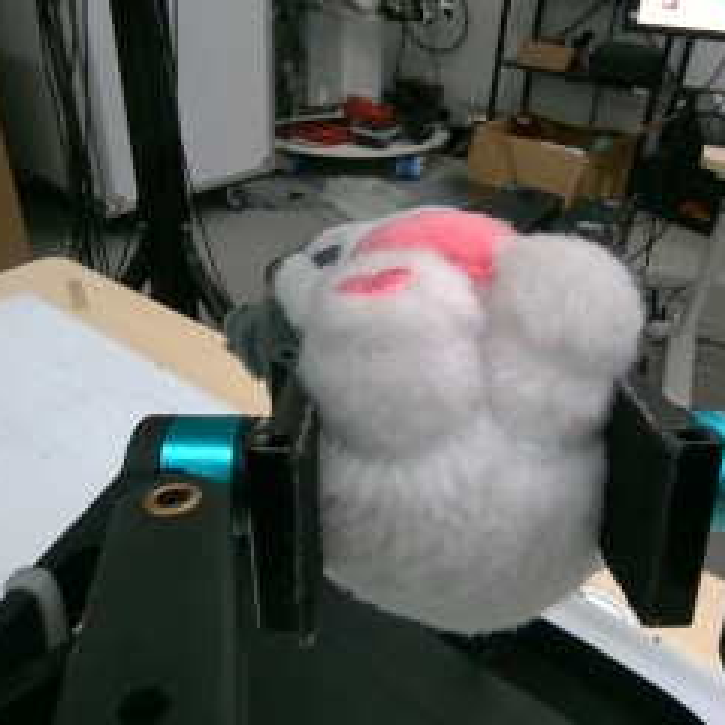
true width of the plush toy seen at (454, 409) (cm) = 4
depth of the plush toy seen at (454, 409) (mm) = 87
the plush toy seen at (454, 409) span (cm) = 6
